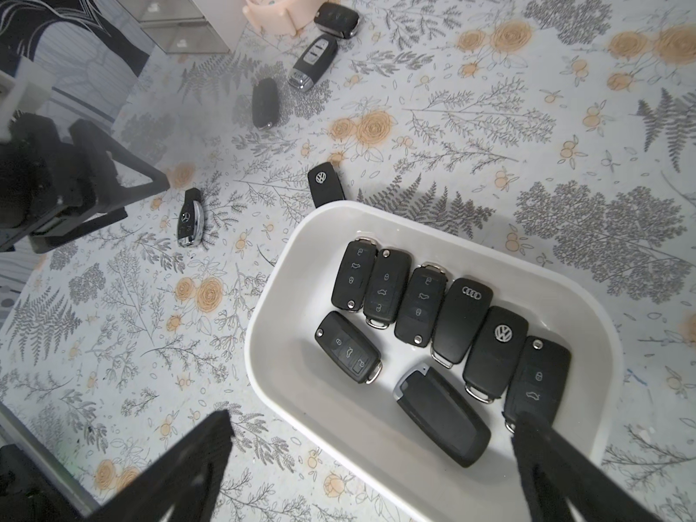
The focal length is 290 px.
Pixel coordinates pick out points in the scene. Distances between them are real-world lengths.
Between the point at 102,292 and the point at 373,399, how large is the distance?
40.7cm

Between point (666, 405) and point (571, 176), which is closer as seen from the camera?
point (666, 405)

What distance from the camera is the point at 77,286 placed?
456mm

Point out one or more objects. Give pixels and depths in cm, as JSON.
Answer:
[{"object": "storage box", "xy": [290, 279], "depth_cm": 27.5}]

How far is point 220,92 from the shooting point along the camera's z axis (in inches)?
18.00

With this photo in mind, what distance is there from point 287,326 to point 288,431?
0.09 meters

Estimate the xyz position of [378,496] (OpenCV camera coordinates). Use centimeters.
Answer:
(2.6, 18.2, 24.2)

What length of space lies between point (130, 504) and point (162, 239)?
0.41 meters

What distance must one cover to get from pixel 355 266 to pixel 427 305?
0.08 meters

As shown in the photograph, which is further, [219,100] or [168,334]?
[219,100]

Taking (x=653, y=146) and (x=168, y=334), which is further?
(x=168, y=334)

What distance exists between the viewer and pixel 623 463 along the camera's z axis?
0.19 m

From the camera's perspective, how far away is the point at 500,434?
8.58 inches

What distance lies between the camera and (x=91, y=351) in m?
0.41

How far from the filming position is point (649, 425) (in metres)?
0.19

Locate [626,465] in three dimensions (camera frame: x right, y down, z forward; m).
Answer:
(0.194, 0.133, 0.187)

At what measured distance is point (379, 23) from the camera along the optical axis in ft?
1.24

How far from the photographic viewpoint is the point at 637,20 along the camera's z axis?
0.26 meters
